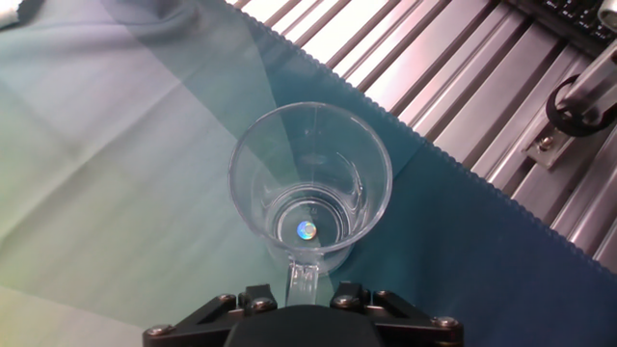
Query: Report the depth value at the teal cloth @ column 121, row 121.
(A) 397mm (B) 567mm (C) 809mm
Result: (A)
